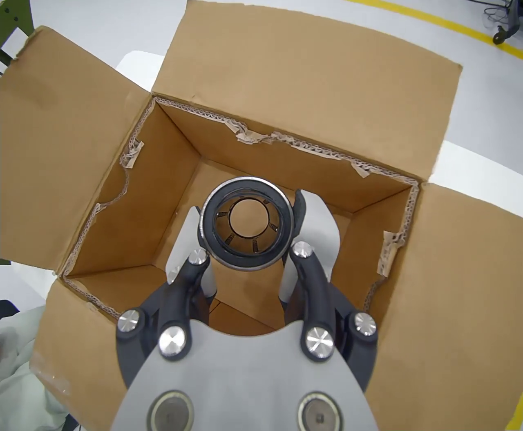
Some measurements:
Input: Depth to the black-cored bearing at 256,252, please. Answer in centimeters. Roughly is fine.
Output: 10
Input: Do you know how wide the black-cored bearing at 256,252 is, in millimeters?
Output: 48
